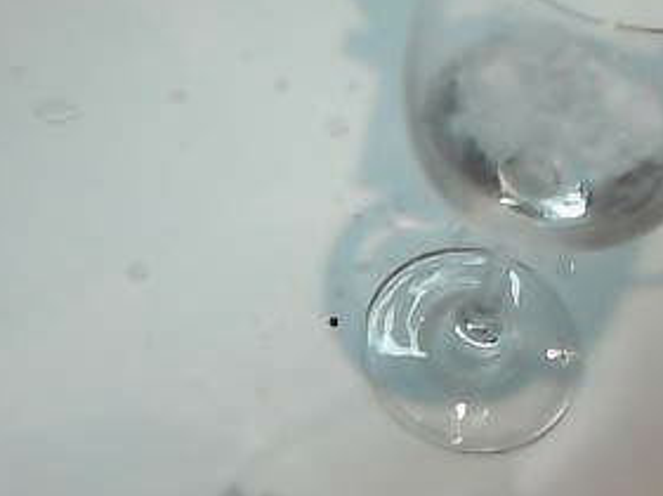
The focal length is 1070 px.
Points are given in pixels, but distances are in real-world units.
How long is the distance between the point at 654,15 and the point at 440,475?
0.166 metres

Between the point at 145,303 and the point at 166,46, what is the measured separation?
0.379ft

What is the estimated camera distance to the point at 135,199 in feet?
1.294

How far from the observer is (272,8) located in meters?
0.444

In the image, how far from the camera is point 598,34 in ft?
0.700

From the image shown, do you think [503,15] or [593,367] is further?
[593,367]

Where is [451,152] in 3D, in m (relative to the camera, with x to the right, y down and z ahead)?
(0.029, -0.023, 0.257)

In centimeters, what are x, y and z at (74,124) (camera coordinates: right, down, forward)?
(-9.9, -4.8, 40.9)

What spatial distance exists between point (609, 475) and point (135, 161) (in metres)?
0.200

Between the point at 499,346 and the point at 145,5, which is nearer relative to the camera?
the point at 499,346

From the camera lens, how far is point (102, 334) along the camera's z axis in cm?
36.8

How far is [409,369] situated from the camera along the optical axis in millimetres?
364

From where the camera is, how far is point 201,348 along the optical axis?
367 millimetres

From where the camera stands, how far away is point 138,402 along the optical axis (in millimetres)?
357

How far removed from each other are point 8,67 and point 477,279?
0.202 meters

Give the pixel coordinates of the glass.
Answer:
[600,29]

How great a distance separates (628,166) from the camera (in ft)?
0.790

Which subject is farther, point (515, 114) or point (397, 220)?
point (397, 220)
